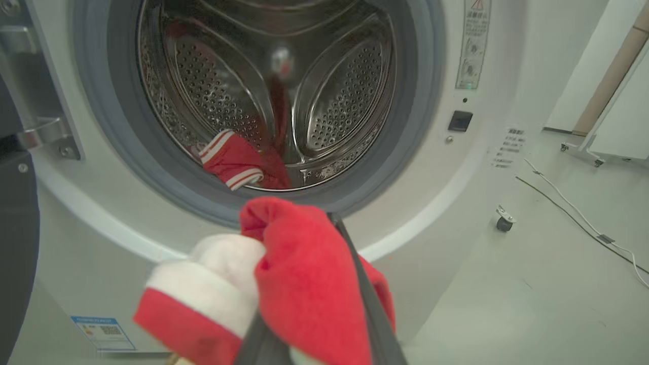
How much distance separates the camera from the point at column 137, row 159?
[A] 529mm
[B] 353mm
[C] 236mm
[C]
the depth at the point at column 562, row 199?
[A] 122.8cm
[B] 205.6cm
[A]
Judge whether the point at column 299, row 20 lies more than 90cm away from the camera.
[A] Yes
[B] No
[B]
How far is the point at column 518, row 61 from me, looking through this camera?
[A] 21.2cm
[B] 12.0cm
[A]
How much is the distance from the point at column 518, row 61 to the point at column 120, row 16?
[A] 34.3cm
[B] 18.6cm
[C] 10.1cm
[A]
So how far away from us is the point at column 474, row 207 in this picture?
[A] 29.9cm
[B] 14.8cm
[A]
